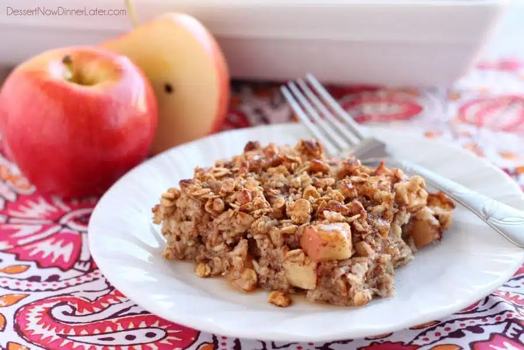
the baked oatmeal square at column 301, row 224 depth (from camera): 27cm
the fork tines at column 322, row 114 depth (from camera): 39cm
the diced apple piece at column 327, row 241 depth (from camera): 26cm
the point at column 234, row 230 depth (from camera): 28cm
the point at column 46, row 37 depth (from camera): 39cm
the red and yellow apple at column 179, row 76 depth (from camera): 37cm
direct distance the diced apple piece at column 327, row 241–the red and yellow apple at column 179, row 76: 14cm
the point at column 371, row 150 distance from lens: 34cm
